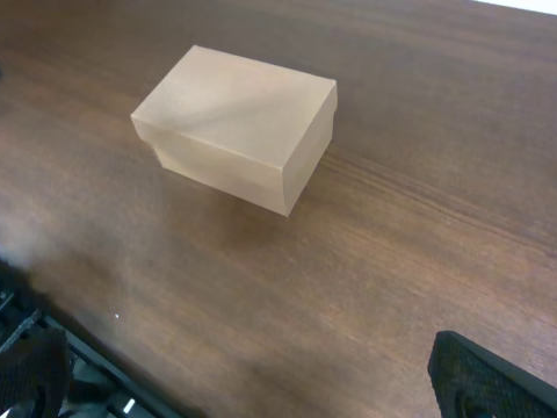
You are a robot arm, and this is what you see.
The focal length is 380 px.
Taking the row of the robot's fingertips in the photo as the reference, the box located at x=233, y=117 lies above it.
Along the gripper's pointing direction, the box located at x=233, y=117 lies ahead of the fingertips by 33.9 centimetres.
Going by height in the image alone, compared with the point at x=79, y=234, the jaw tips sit lower.
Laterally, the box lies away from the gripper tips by 2.2 centimetres left.
